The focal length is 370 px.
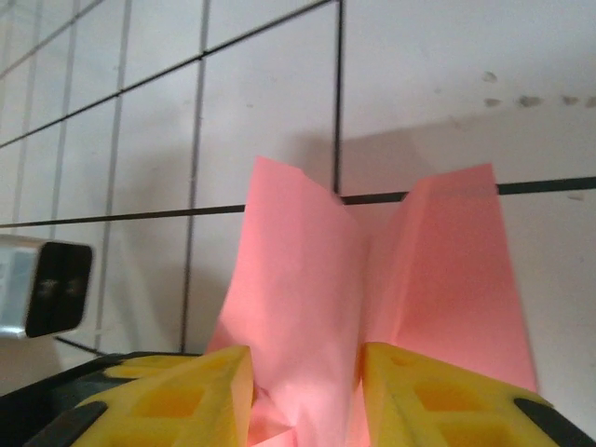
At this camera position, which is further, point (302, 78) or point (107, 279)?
point (107, 279)

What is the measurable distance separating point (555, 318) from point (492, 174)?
5.1cm

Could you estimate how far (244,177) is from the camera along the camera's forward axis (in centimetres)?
19.9

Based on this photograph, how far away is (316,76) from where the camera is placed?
17.7 cm

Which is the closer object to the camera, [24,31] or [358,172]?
[358,172]

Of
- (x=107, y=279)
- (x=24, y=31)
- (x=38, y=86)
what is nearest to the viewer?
(x=107, y=279)

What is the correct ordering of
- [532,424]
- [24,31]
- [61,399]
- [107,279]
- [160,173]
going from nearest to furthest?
[532,424] < [61,399] < [160,173] < [107,279] < [24,31]

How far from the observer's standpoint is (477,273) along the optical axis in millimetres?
127

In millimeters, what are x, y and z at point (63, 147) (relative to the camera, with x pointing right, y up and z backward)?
(-220, 75, -342)

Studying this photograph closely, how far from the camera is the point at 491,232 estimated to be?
126mm

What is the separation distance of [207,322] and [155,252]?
0.219 ft

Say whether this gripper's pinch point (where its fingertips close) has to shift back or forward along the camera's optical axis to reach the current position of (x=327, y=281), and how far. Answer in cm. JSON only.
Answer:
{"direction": "forward", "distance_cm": 5.7}

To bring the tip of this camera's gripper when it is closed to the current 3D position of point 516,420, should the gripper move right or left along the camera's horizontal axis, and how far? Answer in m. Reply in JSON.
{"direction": "right", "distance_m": 0.032}

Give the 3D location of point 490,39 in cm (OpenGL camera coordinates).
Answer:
(7.0, 6.8, -13.3)

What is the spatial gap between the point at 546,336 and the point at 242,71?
0.622ft

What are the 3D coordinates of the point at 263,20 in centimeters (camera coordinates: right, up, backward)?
(-1.9, 11.5, -20.3)

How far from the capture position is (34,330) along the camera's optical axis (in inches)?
6.23

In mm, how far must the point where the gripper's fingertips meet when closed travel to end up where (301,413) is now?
64

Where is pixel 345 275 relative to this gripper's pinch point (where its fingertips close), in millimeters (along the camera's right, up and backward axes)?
(18, 15, -57)

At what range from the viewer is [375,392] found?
0.255ft

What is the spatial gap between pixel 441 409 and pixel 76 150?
355 millimetres

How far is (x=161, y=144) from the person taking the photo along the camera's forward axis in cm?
24.9

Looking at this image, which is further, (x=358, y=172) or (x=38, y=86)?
(x=38, y=86)

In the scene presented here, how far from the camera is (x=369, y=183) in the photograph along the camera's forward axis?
0.510 ft

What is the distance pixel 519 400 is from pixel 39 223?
0.417 m

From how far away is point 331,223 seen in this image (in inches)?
6.11

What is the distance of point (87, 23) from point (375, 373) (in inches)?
15.88
